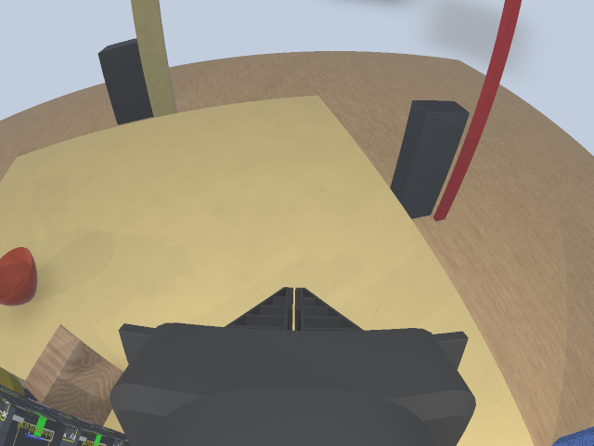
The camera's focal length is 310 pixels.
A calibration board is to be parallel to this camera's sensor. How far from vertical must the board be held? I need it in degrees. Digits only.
46
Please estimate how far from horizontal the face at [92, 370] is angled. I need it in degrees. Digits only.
90
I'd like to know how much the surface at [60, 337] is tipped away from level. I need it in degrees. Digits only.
0
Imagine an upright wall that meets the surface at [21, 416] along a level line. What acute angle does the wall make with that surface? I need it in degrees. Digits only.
0
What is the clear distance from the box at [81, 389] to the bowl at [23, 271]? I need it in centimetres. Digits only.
13.9
